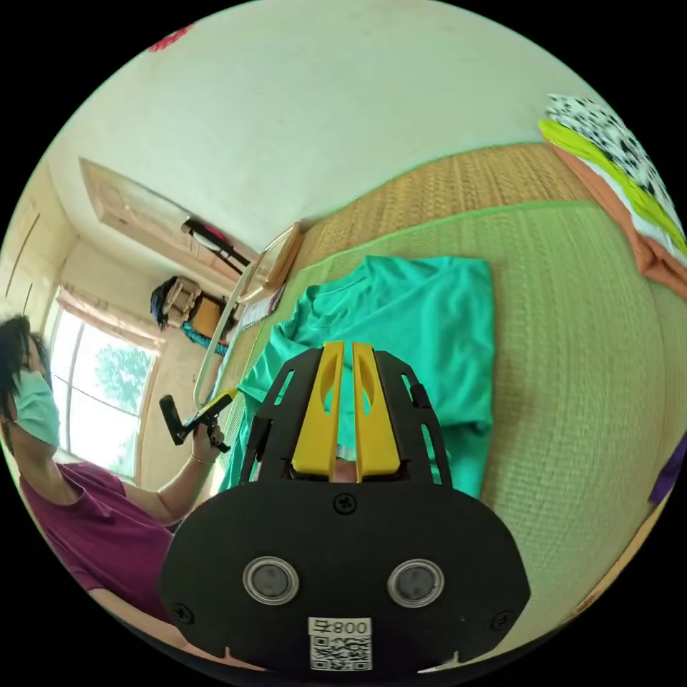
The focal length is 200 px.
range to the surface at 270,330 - 62.2cm
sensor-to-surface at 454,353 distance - 21.3cm
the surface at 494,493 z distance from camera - 13.4cm
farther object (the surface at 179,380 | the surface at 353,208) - the surface at 179,380
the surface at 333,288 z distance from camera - 44.9cm
